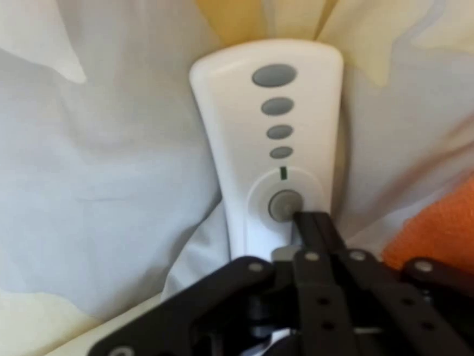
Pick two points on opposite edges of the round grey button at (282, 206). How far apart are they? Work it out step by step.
Real size ≈ 1.5 cm
Edges: (271, 217), (298, 193)
Size in pixels = √((298 − 271)² + (217 − 193)²) = 36 px
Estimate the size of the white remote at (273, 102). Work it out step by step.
Real size ≈ 6.8 cm
Edges: (259, 41), (299, 210)
Size in pixels = √((299 − 259)² + (210 − 41)²) = 174 px
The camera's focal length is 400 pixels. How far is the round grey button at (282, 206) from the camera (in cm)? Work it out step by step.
Distance from the camera = focal length × real size ÷ size in pixels = 400 × 1.5 ÷ 36 = 16.7 cm
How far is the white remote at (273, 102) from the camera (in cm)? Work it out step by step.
Distance from the camera = focal length × real size ÷ size in pixels = 400 × 6.8 ÷ 174 = 15.6 cm
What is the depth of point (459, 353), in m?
0.08
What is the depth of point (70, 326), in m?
0.21
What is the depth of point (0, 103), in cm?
16.3
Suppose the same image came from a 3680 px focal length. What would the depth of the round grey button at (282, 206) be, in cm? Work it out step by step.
Distance from the camera = focal length × real size ÷ size in pixels = 3680 × 1.5 ÷ 36 = 153.3 cm
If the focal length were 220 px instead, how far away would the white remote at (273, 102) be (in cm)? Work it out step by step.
Distance from the camera = focal length × real size ÷ size in pixels = 220 × 6.8 ÷ 174 = 8.6 cm
